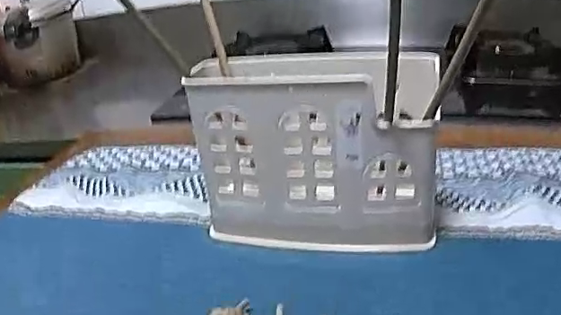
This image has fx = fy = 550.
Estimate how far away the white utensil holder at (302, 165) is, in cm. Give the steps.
True size ≈ 18.5 cm
Edge pixels: (199, 152), (434, 152)
Apparent size = 434 − 199 = 235 px
Distance = focal length × true size ÷ apparent size = 550 × 18.5 ÷ 235 = 43.3 cm
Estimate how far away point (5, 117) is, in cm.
105.7
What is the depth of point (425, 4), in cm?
105.8
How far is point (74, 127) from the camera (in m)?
0.92
